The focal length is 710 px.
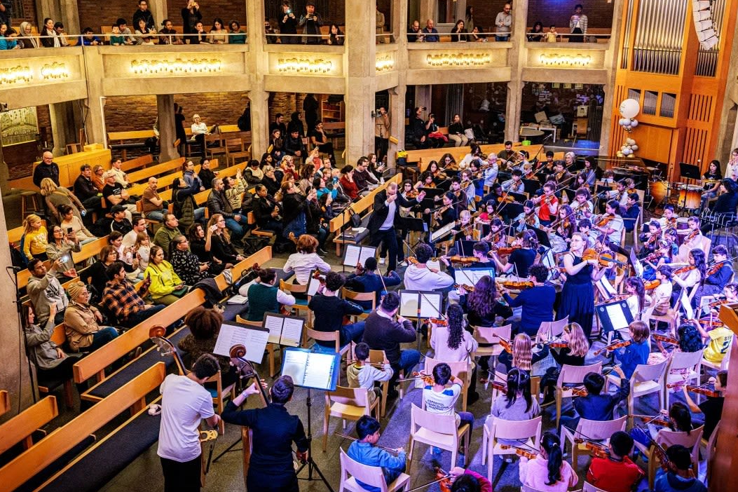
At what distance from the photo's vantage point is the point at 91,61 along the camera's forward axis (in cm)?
1424

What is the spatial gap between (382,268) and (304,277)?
2.96 metres

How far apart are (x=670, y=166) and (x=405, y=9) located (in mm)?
7351

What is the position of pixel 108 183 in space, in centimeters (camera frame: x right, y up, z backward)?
(-435, 104, -1191)

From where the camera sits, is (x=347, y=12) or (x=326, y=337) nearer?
(x=326, y=337)

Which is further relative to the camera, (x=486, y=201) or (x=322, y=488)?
(x=486, y=201)

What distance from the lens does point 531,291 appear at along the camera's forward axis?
7819mm

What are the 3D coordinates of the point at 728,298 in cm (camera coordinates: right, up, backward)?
(401, -59, -794)

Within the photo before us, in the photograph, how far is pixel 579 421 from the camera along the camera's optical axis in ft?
19.5

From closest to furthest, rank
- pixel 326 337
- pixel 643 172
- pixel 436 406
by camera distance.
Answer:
pixel 436 406
pixel 326 337
pixel 643 172

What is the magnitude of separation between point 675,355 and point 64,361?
5.98m

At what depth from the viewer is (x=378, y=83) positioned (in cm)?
1634

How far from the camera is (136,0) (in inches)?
735

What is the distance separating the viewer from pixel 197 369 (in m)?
5.17

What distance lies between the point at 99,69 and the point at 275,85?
3.84m

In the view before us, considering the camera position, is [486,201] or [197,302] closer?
[197,302]

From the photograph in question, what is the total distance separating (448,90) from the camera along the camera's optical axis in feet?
74.3

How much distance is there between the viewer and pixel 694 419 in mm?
6524

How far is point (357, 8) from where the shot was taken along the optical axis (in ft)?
51.0

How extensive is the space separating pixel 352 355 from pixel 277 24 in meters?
15.1

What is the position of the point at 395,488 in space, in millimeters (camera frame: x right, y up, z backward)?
(198, -1797, -5299)

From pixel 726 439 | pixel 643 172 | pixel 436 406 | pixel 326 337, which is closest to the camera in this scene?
pixel 726 439

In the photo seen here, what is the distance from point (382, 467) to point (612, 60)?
15932 millimetres
